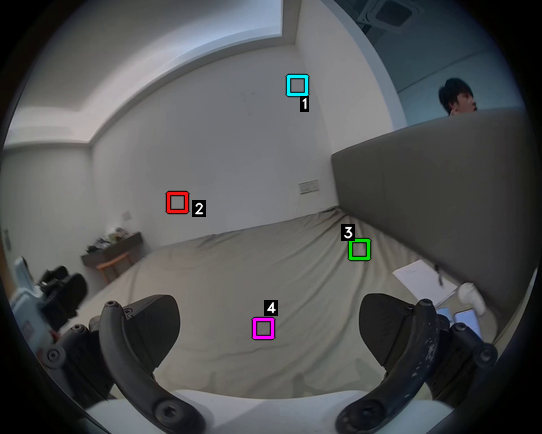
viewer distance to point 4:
40.9 cm.
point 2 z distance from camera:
147.3 cm.
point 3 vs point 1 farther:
Point 1.
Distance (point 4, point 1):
179.5 cm.
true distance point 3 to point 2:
162.3 cm.
